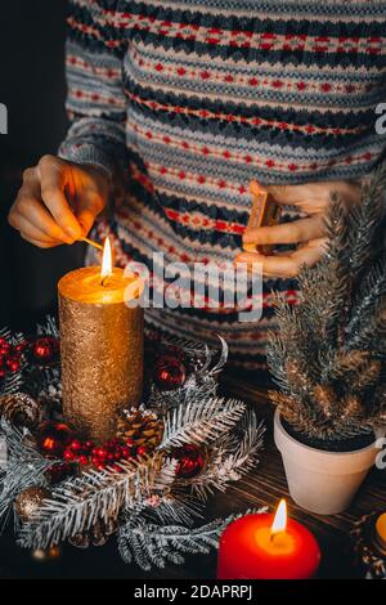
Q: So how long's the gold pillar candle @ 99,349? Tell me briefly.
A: Roughly 14.2 cm.
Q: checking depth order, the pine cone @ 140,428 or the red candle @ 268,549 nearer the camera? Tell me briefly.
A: I'd say the red candle.
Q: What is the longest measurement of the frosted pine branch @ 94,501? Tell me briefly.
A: That's around 13.5 cm.
